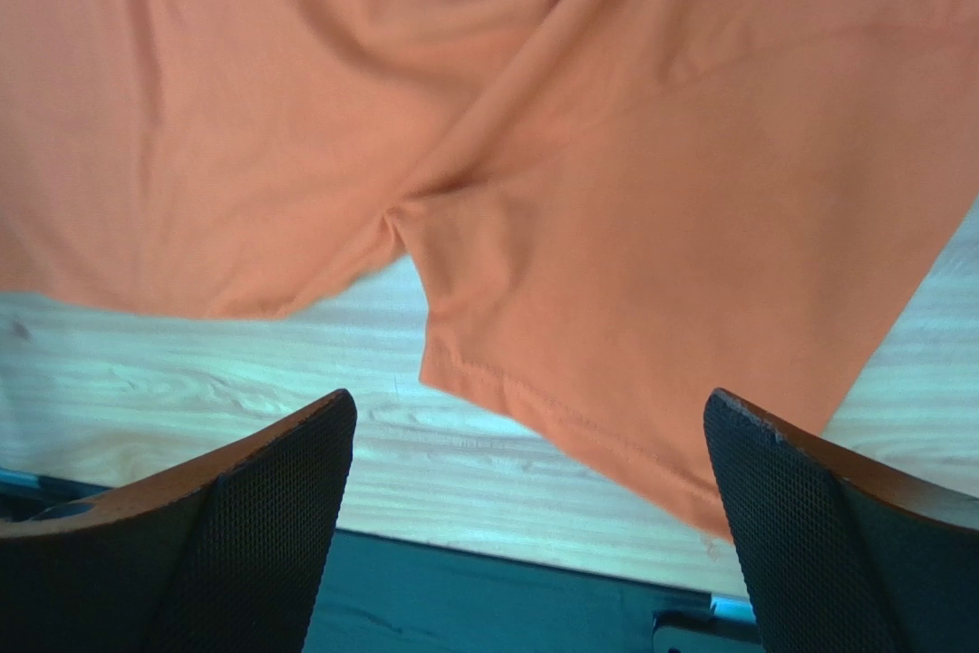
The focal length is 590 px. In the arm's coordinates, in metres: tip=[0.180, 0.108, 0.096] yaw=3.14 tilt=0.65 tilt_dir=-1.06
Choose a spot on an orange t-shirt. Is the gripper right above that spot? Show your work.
Orange t-shirt: pixel (670, 178)
Where the gripper would land: (615, 301)
Offset right in the picture ≈ 0.019 m
Offset up in the picture ≈ 0.047 m
Picture right, in the arm's axes = (cos(yaw), sin(yaw)) = (cos(3.14), sin(3.14)) = (-1.000, 0.002)
Picture up, in the arm's axes = (-sin(yaw), cos(yaw)) = (-0.002, -1.000)
Move = offset right * picture right + offset up * picture up = 0.019 * (-1.000, 0.002) + 0.047 * (-0.002, -1.000) = (-0.019, -0.047) m
Goal = tip + move = (0.180, 0.108) + (-0.019, -0.047) = (0.161, 0.061) m
Length of the move = sqrt((-0.019)^2 + (-0.047)^2) = 0.051 m
Lined up (within 0.02 m)? 0.051 >= 0.02, so no
